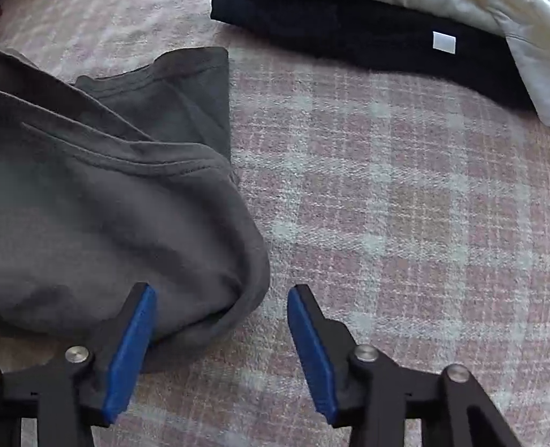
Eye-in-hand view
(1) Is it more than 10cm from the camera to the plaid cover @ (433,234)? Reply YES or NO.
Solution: YES
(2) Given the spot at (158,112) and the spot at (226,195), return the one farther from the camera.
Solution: The spot at (158,112) sits farther back.
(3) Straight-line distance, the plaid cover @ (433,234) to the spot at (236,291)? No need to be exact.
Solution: That's roughly 11cm.
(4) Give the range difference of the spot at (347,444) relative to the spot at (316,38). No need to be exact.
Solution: Looks like -4cm.
